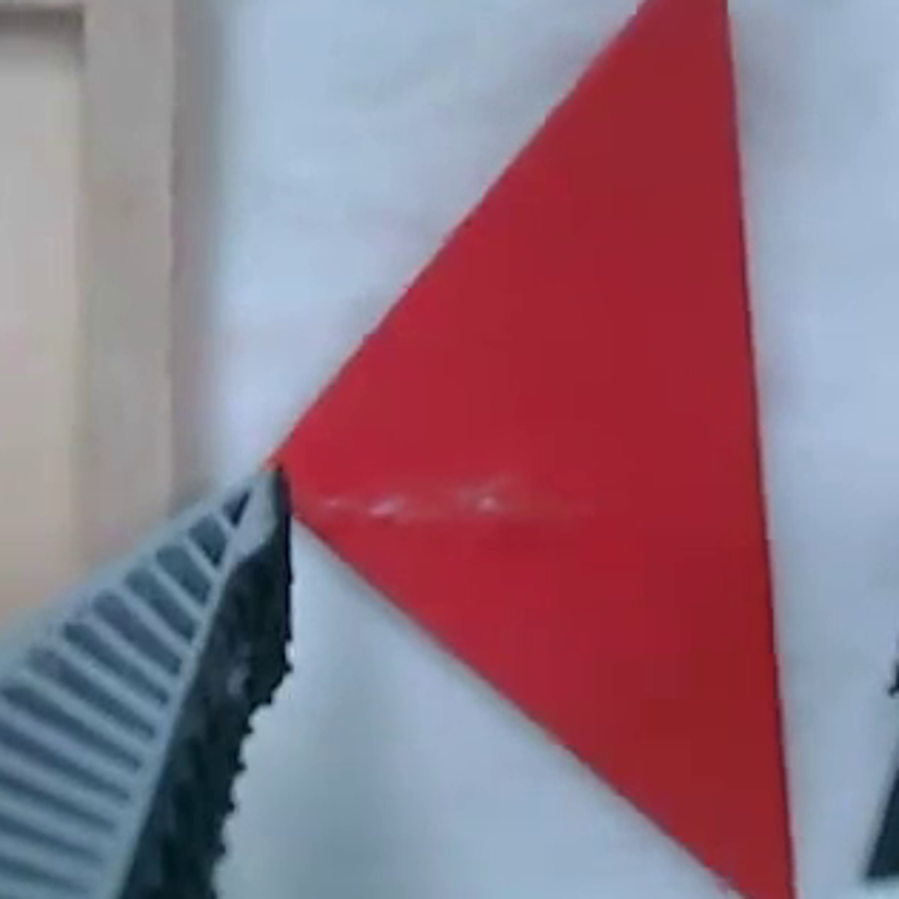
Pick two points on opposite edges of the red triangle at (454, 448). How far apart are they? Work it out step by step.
True size: about 4.5 cm
Edge pixels: (281, 462), (753, 426)
Size in pixels = sqrt((753 - 281)^2 + (462 - 426)^2) = 473 px
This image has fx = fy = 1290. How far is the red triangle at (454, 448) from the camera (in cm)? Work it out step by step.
Distance from the camera = focal length * true size / size in pixels = 1290 * 4.5 / 473 = 12.3 cm
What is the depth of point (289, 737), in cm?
13.8
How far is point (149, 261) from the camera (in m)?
0.13
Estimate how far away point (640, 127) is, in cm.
11.9
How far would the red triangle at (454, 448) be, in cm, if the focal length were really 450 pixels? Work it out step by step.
Distance from the camera = focal length * true size / size in pixels = 450 * 4.5 / 473 = 4.3 cm
